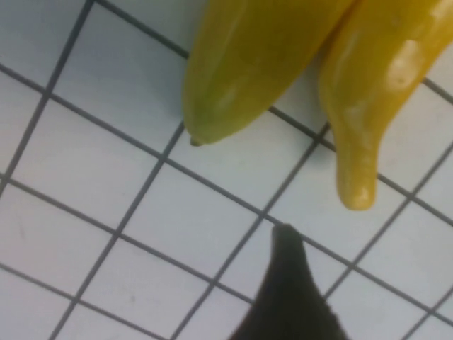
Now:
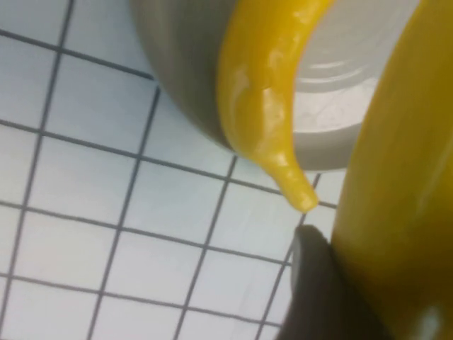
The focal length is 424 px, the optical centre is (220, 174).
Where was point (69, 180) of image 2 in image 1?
[365, 304]
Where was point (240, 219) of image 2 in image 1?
out of view
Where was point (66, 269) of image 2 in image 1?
out of view
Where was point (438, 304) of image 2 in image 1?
moved
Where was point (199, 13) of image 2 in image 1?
out of view
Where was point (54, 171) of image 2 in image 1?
[357, 293]
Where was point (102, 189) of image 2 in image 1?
[391, 320]
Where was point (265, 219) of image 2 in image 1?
out of view
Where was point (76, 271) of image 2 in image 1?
out of view
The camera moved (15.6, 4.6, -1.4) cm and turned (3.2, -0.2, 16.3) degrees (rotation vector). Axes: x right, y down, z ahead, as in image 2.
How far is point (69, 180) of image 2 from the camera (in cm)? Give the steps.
In image 1: (365, 304)
Lens distortion: small
Without the rotation = (365, 304) rotated by (-3.2, 0.2, -16.3) degrees = (404, 283)
Disparity in x = 404 - 69 = 335 px
Pixels from centre = 404 - 220 = 184 px
Depth = (focal length * move right - pixels from centre * move ahead) / disparity = (424 * 15.6 - 184 * (-1.4)) / 335 = (6614.4 - (-257.6)) / 335 = 6872 / 335 = 20.5 cm
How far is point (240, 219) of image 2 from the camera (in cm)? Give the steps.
In image 1: out of view, so can't triangulate
Depth: about 22.7 cm
